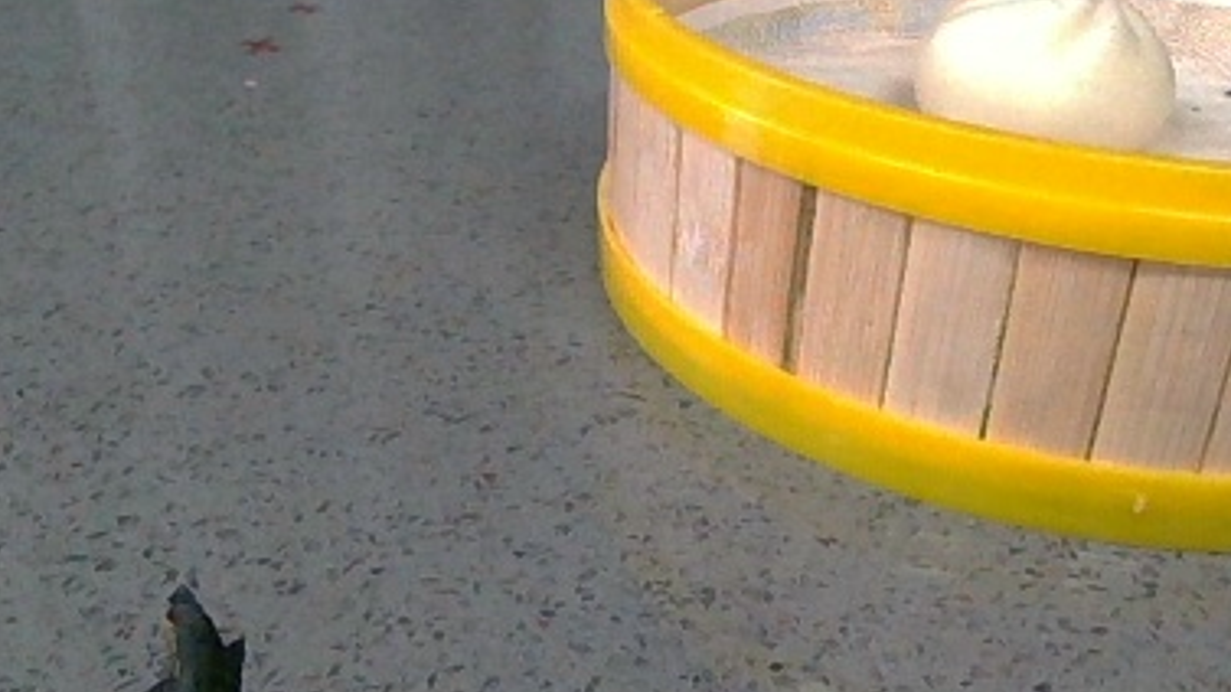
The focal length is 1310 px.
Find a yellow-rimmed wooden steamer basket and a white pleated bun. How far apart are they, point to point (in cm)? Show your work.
Yellow-rimmed wooden steamer basket: at (1151, 363), depth ≈ 20.5 cm
White pleated bun: at (1046, 53), depth ≈ 28.0 cm
Gap in the image plane ≈ 7.1 cm
Depth gap = 28.0 - 20.5 = 7.5 cm
Distance = √(gap in the image plane² + depth gap²) = √(7.1² + 7.5²) = 10.3 cm
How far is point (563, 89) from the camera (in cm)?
41.2
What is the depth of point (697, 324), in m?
0.250
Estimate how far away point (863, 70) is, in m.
0.353
